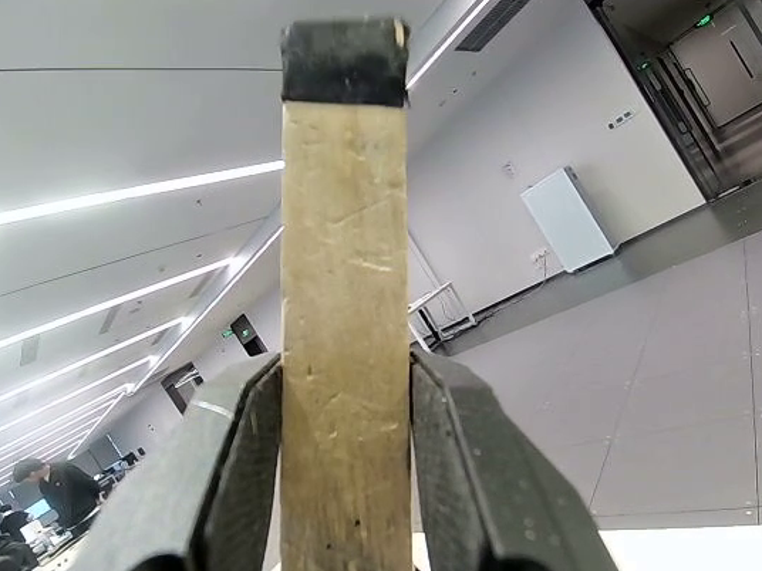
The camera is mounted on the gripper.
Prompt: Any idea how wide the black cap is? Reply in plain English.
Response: The real width of the black cap is roughly 1.9 cm.

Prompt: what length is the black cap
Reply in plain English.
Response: The longest side of the black cap is approximately 2.8 cm.

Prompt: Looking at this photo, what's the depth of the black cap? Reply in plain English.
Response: Looking through the camera, the black cap is about 9.5 cm away.

